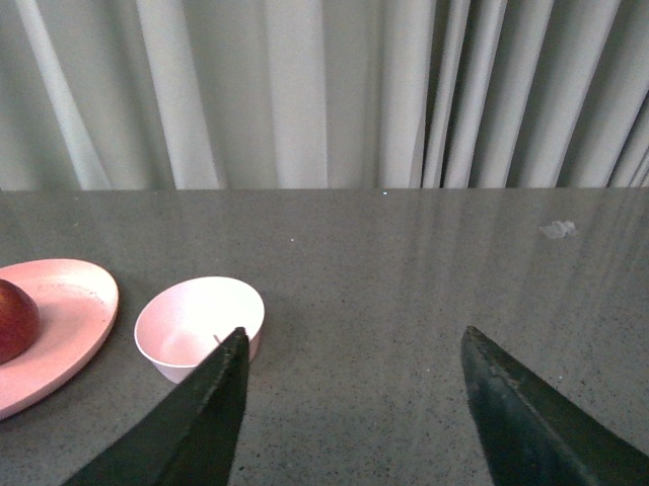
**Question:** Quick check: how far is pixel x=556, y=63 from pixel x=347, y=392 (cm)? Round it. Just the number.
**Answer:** 57

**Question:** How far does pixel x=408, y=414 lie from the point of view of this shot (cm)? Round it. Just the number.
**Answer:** 34

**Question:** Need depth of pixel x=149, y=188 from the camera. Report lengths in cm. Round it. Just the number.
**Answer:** 75

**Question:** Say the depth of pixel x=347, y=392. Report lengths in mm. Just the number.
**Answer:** 362

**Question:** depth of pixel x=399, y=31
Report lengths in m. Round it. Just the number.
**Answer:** 0.57

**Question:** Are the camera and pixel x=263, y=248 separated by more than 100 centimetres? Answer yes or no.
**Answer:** no

